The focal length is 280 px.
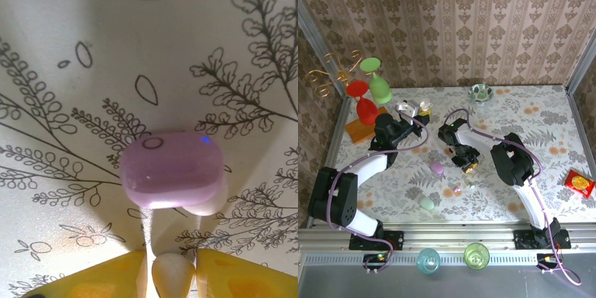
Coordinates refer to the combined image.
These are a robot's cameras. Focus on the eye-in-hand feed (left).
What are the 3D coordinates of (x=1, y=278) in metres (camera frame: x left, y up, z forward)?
(0.047, -0.042, 0.090)

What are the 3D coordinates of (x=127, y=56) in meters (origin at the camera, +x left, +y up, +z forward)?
(0.004, 0.017, 0.051)

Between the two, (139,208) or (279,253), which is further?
(279,253)

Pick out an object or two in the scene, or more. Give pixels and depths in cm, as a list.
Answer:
- shut lilac case (171, 171): 5.2 cm
- whitish earbud (173, 276): 8.1 cm

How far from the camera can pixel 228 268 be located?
2.88 inches

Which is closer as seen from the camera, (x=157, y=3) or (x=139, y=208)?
(x=157, y=3)

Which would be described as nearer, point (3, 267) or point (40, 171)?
point (40, 171)

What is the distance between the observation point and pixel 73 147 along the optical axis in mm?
62

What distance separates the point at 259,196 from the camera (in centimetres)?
7.7

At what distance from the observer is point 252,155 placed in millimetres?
68

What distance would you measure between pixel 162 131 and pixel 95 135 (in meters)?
0.015

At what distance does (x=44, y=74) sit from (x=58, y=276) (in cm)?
7.0

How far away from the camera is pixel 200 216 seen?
0.080 m

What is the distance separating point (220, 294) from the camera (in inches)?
2.38

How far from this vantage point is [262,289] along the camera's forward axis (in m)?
0.068

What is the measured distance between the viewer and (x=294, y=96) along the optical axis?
2.30 inches

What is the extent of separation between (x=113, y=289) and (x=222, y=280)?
27mm

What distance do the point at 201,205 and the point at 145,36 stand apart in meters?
0.038
